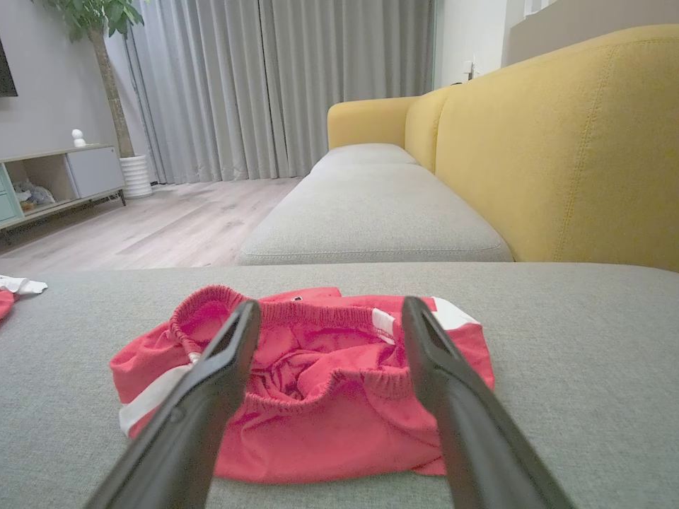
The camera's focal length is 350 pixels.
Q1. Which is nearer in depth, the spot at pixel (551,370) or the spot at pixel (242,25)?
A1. the spot at pixel (551,370)

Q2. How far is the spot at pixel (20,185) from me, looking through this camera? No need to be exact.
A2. around 2.2 meters

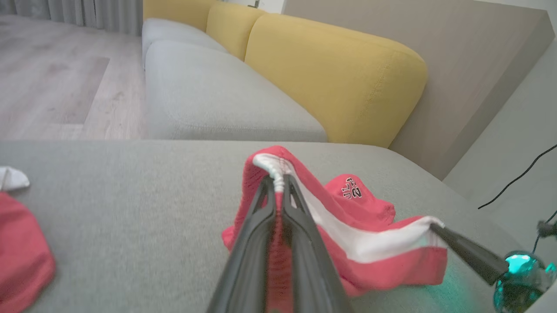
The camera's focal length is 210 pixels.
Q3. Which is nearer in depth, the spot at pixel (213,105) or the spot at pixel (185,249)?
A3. the spot at pixel (185,249)

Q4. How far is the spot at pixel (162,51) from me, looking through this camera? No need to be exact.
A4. around 1.0 meters

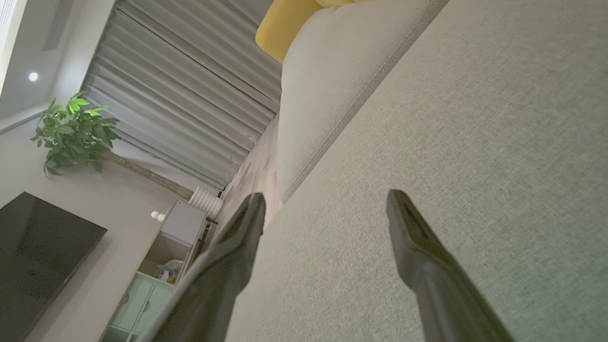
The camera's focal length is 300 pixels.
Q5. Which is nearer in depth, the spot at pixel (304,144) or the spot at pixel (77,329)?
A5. the spot at pixel (304,144)

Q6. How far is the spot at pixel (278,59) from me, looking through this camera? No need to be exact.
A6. around 2.8 meters

